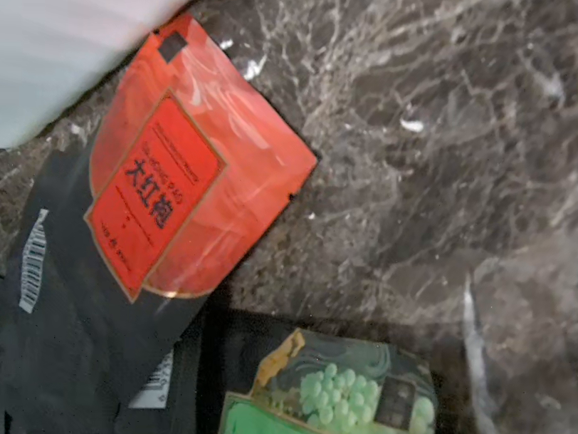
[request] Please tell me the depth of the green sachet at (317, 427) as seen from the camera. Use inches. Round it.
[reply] 4
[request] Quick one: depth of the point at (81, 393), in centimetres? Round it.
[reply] 16
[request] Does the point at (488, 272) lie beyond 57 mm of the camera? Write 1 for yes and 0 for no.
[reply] 1
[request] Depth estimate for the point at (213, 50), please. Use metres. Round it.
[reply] 0.16
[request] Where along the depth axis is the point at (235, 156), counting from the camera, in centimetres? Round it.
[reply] 14
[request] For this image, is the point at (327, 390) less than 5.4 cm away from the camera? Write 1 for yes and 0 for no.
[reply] 0
